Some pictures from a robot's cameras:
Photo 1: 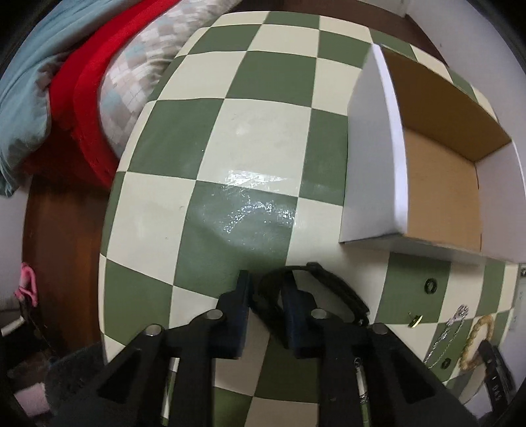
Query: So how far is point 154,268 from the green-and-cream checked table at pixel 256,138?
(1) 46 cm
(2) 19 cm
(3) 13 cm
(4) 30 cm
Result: 3
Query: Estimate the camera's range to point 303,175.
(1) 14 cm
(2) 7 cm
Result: 1
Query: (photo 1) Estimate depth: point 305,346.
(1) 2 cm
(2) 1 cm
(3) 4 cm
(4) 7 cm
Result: 4
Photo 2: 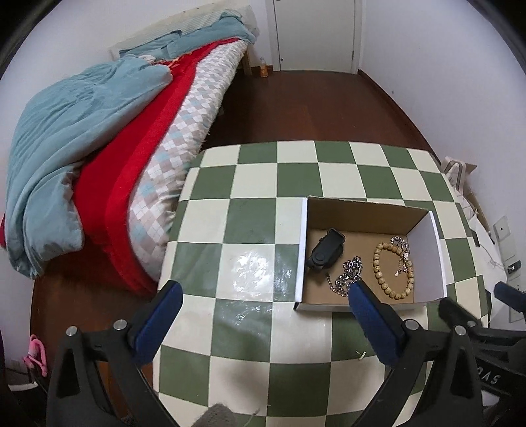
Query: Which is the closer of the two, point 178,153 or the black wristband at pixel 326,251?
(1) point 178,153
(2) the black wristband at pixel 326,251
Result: 2
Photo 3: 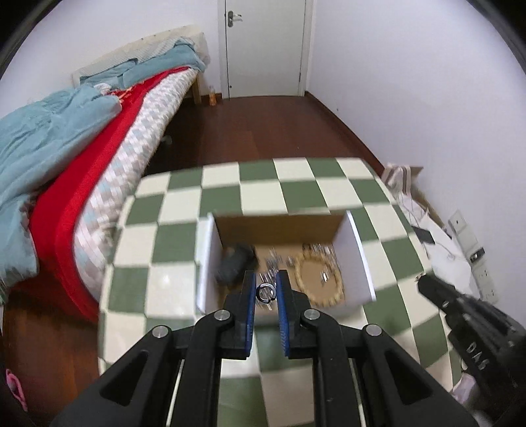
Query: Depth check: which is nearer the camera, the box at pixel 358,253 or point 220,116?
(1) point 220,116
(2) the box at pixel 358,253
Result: 2
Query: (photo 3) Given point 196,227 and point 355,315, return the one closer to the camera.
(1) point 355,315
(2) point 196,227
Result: 1
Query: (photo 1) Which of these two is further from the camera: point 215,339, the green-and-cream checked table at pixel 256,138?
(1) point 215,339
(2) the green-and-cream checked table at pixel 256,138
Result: 2
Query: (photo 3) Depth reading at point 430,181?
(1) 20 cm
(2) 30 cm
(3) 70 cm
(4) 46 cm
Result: 3
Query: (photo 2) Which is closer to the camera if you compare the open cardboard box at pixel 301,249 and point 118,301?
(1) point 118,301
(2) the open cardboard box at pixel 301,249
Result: 2
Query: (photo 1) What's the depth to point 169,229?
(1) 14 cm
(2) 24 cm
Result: 1
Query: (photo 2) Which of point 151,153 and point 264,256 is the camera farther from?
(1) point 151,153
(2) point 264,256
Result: 1
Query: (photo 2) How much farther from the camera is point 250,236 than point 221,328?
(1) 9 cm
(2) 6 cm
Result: 2
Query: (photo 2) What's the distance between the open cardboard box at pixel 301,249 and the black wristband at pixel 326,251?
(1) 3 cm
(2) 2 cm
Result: 1
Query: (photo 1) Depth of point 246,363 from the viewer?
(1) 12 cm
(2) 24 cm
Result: 1
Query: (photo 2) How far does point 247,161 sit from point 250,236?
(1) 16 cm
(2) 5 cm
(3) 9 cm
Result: 1
